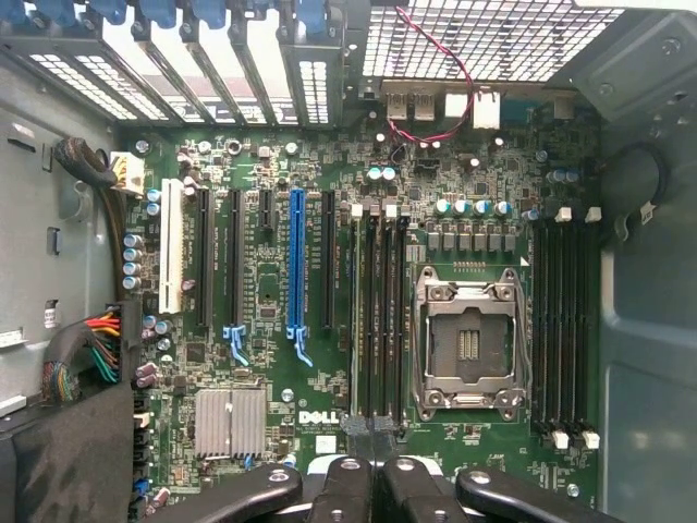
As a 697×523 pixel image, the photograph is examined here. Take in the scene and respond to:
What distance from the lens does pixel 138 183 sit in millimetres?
279

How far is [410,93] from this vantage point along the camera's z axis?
274mm

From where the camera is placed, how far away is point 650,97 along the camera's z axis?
0.214 meters

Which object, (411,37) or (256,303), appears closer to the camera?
(411,37)

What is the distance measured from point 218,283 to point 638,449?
11.14 inches

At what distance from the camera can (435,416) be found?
290 mm

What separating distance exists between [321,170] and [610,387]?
0.792 ft

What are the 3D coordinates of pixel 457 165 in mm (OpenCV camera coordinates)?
(75, -69, 293)

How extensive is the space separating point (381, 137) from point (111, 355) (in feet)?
0.713

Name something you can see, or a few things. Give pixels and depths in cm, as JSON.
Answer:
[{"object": "ram", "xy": [357, 317], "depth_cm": 28.6}]

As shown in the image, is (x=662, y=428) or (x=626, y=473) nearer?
(x=662, y=428)

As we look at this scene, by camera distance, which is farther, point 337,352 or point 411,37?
point 337,352

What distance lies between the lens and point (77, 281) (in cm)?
24.8

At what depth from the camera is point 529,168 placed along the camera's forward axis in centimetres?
29.5

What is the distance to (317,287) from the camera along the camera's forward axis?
0.289 metres

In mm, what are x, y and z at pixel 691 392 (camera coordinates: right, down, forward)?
(178, 65, 220)

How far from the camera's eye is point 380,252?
289 millimetres

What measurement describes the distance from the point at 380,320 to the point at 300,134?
137mm
